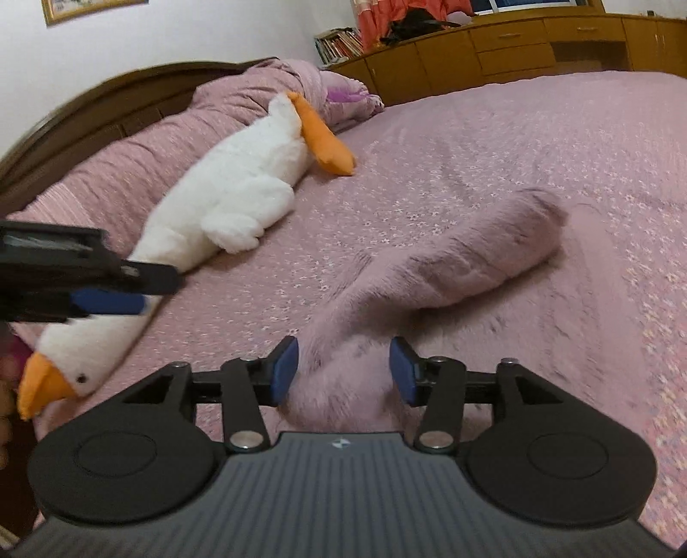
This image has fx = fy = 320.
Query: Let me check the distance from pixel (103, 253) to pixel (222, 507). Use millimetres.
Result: It comes to 123 mm.
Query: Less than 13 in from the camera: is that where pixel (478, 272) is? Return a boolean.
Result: True
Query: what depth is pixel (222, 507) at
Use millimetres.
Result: Estimated at 37 mm.
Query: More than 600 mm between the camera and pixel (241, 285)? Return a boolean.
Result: False
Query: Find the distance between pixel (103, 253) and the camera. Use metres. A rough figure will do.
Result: The camera is 0.11 m from pixel (103, 253).
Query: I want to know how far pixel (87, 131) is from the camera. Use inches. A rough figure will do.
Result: Looks like 33 in.
